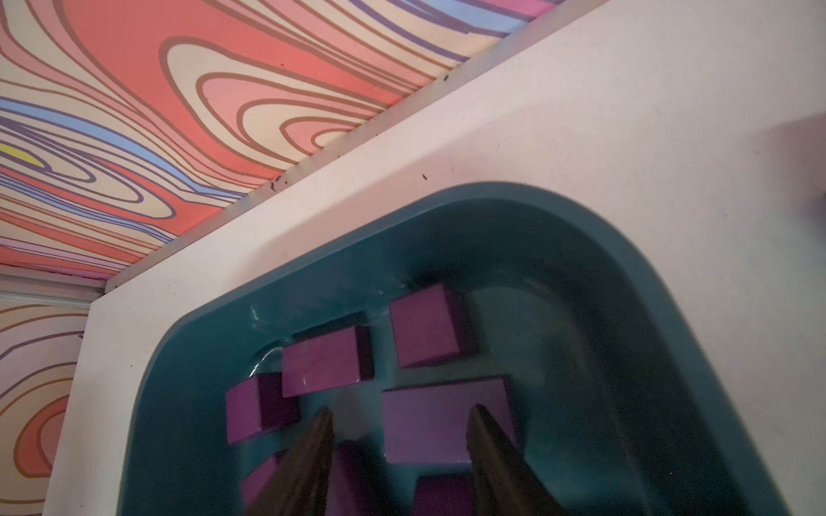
**How much left-right adjustment before the fingers are lined up with the storage bin at pixel <625, 251>?**
Right: 54 mm

